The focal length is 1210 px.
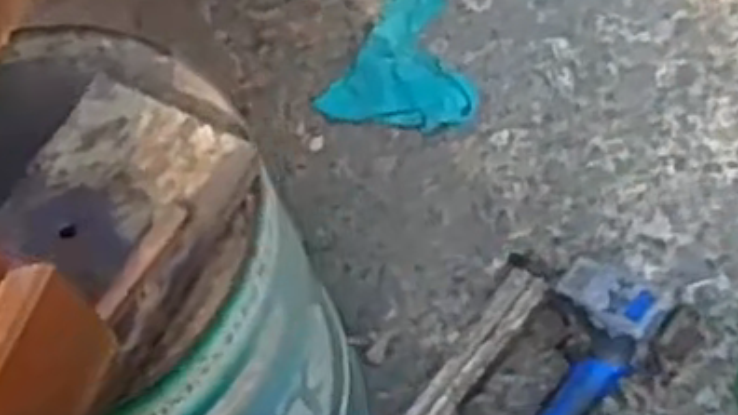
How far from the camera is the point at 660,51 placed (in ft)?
3.770

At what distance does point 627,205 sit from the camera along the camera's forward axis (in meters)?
1.068

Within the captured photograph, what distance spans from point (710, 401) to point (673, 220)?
0.174 m

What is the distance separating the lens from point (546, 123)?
3.676 ft

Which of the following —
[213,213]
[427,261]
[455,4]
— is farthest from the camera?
[455,4]

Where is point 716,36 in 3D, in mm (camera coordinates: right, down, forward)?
(335, -165, 1150)

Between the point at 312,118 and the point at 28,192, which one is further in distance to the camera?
the point at 312,118

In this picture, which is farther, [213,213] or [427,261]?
[427,261]

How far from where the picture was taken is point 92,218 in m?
0.666

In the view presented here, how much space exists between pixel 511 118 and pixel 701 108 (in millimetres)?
176

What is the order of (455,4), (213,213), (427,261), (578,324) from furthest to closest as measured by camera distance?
1. (455,4)
2. (427,261)
3. (578,324)
4. (213,213)

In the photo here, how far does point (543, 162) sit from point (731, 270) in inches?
7.71

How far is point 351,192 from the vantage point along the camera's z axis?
1.121 m

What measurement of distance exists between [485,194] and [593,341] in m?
0.205

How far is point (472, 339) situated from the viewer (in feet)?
3.246

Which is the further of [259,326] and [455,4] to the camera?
[455,4]

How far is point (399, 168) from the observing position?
3.712ft

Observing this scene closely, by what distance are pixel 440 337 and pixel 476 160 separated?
182 millimetres

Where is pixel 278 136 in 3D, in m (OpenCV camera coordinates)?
(-0.086, -0.068, 1.164)

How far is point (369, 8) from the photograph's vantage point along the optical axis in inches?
48.55

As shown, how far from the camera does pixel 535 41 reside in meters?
1.172

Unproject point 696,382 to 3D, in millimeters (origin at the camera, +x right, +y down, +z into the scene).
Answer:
(266, 142, 968)

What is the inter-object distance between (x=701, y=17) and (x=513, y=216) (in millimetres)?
285
